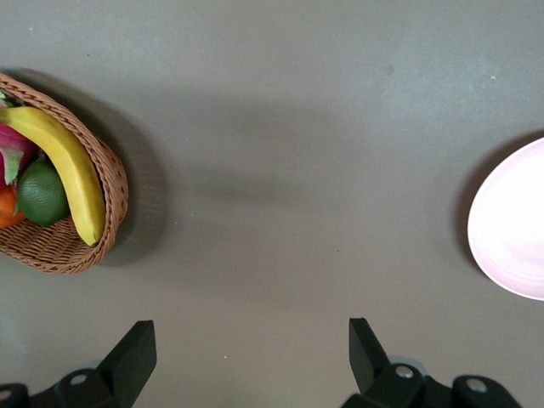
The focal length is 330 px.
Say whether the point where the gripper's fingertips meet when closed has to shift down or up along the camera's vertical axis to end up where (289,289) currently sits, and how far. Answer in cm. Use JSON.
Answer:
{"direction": "down", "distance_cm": 6.1}

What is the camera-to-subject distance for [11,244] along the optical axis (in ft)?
1.550

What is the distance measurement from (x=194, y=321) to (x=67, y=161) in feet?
0.978

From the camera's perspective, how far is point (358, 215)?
1.379ft

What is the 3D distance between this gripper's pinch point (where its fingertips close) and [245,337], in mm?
382

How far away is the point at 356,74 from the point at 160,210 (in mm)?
319

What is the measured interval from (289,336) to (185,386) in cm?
22.8

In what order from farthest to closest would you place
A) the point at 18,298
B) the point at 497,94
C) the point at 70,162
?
1. the point at 18,298
2. the point at 70,162
3. the point at 497,94

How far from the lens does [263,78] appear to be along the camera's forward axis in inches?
15.46

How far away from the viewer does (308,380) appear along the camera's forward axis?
1.693 feet

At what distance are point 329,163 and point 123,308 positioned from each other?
1.358 ft

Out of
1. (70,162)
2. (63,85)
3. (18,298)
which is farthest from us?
(18,298)

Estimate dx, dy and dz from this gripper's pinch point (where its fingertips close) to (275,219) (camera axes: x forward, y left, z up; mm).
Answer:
(281, -13, 40)

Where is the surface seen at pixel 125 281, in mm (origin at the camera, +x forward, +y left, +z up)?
(528, 240, -123)

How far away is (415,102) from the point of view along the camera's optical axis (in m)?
0.369

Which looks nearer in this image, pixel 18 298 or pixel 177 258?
pixel 177 258

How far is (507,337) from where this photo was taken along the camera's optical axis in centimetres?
42.9

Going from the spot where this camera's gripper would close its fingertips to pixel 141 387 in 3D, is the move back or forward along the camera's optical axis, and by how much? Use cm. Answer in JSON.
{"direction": "back", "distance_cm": 2.9}

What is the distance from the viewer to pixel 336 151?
40.2 centimetres

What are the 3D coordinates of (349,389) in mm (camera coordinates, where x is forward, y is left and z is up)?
(506, -117, -286)

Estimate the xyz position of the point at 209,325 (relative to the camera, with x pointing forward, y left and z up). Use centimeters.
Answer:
(52.1, 10.3, -19.0)

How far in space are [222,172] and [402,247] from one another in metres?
0.254

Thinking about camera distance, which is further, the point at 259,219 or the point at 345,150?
the point at 259,219

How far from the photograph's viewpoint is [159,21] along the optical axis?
39.6 cm

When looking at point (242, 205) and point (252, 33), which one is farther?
point (242, 205)

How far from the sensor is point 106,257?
20.51 inches

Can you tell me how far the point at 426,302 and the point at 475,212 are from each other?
14.0 centimetres
